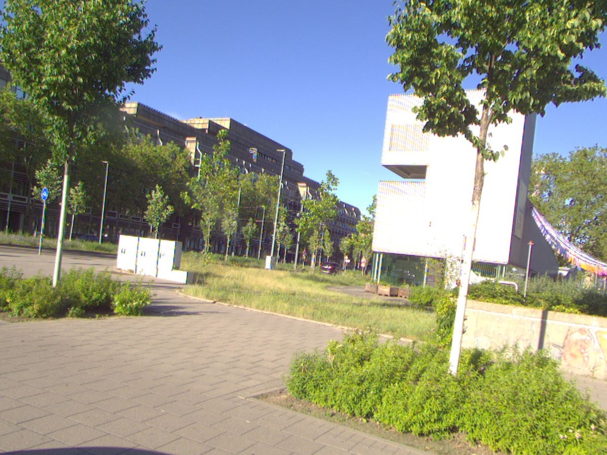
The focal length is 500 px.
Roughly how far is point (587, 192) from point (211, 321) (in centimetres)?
6755

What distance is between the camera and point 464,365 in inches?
222

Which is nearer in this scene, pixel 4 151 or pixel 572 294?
pixel 572 294

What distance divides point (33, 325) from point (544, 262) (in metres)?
47.3

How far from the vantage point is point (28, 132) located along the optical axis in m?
56.3

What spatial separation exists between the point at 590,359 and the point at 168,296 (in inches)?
368

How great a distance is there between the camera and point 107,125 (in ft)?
29.9

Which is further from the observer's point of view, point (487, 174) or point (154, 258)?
point (154, 258)

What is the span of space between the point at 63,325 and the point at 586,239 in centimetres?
7306

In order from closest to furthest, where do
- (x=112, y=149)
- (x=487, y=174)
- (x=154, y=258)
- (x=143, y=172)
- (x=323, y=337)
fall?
(x=487, y=174)
(x=323, y=337)
(x=112, y=149)
(x=154, y=258)
(x=143, y=172)

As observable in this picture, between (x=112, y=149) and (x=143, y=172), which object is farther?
(x=143, y=172)

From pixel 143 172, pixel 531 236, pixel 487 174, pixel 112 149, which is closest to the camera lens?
pixel 487 174

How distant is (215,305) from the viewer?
38.4 ft

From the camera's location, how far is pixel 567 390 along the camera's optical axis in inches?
163

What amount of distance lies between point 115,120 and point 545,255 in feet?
150

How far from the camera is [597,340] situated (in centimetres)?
759

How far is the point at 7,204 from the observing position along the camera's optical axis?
67.3 m

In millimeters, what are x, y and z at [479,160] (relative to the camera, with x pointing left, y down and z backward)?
(-1868, -671, -5266)

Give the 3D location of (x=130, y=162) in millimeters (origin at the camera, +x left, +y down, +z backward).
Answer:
(24053, -8564, -71851)

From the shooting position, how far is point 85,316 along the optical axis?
8.18m

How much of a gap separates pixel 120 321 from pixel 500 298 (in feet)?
24.1

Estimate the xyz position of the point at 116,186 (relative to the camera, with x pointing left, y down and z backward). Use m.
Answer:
(25.23, -5.23, -69.52)

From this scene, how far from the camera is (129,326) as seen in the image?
776 cm
